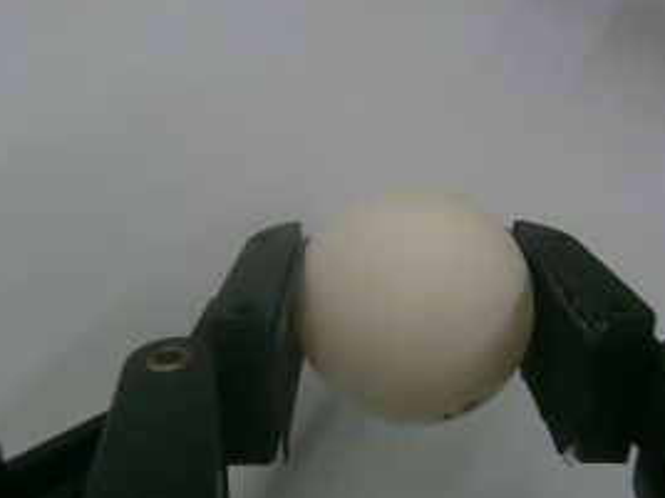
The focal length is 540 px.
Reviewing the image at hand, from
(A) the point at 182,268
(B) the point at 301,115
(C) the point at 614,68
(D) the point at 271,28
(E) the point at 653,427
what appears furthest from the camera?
(C) the point at 614,68

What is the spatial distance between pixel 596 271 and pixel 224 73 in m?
0.154

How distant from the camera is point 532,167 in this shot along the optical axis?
0.629 feet

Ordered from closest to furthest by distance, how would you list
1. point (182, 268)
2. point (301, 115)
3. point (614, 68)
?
point (182, 268), point (301, 115), point (614, 68)

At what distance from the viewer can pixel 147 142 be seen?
0.554 ft

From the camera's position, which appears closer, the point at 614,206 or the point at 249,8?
the point at 614,206

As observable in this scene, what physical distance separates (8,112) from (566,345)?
17.0 cm

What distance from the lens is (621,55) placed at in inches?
9.35

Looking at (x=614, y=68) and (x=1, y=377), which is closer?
(x=1, y=377)

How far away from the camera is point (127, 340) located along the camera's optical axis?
13.7 centimetres

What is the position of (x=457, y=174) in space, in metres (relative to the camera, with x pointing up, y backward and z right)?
(0.026, -0.184, 0.043)

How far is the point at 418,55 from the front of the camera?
21.3 centimetres

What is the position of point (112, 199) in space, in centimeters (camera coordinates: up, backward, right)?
(1.4, -15.7, -6.3)

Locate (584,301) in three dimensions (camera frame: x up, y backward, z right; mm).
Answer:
(-6, -65, 31)

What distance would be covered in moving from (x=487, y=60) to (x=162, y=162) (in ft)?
0.452

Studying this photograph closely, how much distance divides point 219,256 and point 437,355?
96 mm

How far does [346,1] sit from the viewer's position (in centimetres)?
22.3

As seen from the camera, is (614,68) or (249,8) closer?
(249,8)

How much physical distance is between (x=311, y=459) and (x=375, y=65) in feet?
0.474

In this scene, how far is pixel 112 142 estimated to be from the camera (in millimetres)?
167

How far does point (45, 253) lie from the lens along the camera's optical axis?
0.145 m

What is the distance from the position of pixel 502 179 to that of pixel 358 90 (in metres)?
0.061

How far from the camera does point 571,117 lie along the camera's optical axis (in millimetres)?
210
